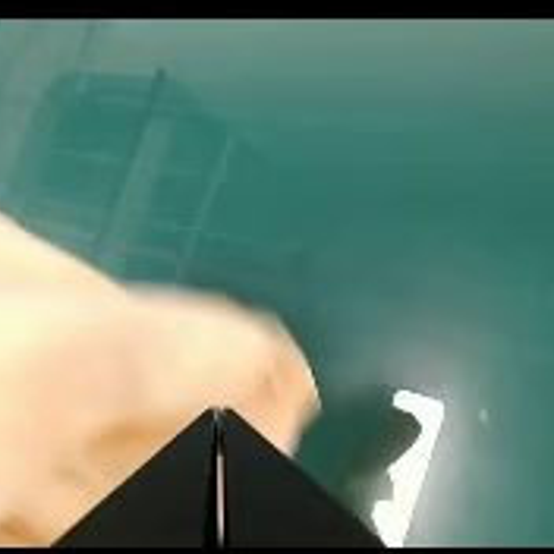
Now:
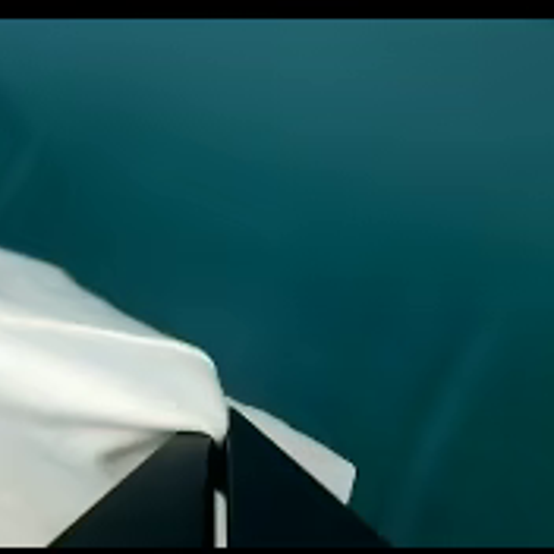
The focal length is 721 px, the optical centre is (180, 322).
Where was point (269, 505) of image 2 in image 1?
on the gripper
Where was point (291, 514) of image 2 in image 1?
on the gripper
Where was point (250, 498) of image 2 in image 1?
on the gripper
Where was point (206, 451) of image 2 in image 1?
on the gripper
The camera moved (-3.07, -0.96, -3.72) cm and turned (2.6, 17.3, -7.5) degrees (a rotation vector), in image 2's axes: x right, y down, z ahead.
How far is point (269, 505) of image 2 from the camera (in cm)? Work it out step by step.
Match in image 1: it moves with the camera, so can't triangulate
Depth by eye ≈ 11.6 cm
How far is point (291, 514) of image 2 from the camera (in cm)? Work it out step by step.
Match in image 1: it moves with the camera, so can't triangulate
Depth by eye ≈ 11.2 cm
